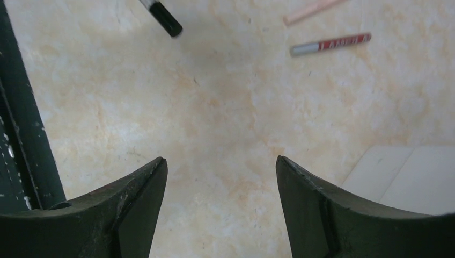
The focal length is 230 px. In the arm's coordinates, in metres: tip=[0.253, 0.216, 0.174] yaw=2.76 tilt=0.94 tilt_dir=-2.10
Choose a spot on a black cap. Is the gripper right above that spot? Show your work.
Black cap: at (168, 21)
Going straight down, the gripper lands at: (198, 152)
Error right in the picture ≈ -0.039 m
Error up in the picture ≈ 0.120 m
Picture right, in the arm's axes = (cos(yaw), sin(yaw)) = (cos(2.76), sin(2.76)) = (-0.928, 0.372)
Picture up, in the arm's axes = (-sin(yaw), cos(yaw)) = (-0.372, -0.928)
Move = error right × picture right + error up × picture up = -0.039 × (-0.928, 0.372) + 0.120 × (-0.372, -0.928) = (-0.008, -0.126) m
Goal = tip + move = (0.253, 0.216) + (-0.008, -0.126) = (0.245, 0.090) m
Distance to move = √((-0.008)² + (-0.126)²) = 0.126 m
Lined up (within 0.02 m)? 0.126 ≥ 0.02, so no
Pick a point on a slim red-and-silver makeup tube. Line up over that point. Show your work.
Slim red-and-silver makeup tube: at (310, 48)
Going straight down, the gripper lands at: (198, 152)
Error right in the picture ≈ 0.159 m
Error up in the picture ≈ 0.151 m
Picture right, in the arm's axes = (cos(yaw), sin(yaw)) = (cos(2.76), sin(2.76)) = (-0.928, 0.372)
Picture up, in the arm's axes = (-sin(yaw), cos(yaw)) = (-0.372, -0.928)
Move = error right × picture right + error up × picture up = 0.159 × (-0.928, 0.372) + 0.151 × (-0.372, -0.928) = (-0.204, -0.081) m
Goal = tip + move = (0.253, 0.216) + (-0.204, -0.081) = (0.049, 0.135) m
Distance to move = √((-0.204)² + (-0.081)²) = 0.219 m
Lined up already (within 0.02 m)? 0.219 ≥ 0.02, so no
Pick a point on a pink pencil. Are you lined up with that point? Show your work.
Pink pencil: at (291, 20)
Going straight down, the gripper lands at: (198, 152)
Error right in the picture ≈ 0.133 m
Error up in the picture ≈ 0.194 m
Picture right, in the arm's axes = (cos(yaw), sin(yaw)) = (cos(2.76), sin(2.76)) = (-0.928, 0.372)
Picture up, in the arm's axes = (-sin(yaw), cos(yaw)) = (-0.372, -0.928)
Move = error right × picture right + error up × picture up = 0.133 × (-0.928, 0.372) + 0.194 × (-0.372, -0.928) = (-0.196, -0.131) m
Goal = tip + move = (0.253, 0.216) + (-0.196, -0.131) = (0.057, 0.085) m
Distance to move = √((-0.196)² + (-0.131)²) = 0.236 m
Lined up (within 0.02 m)? 0.236 ≥ 0.02, so no
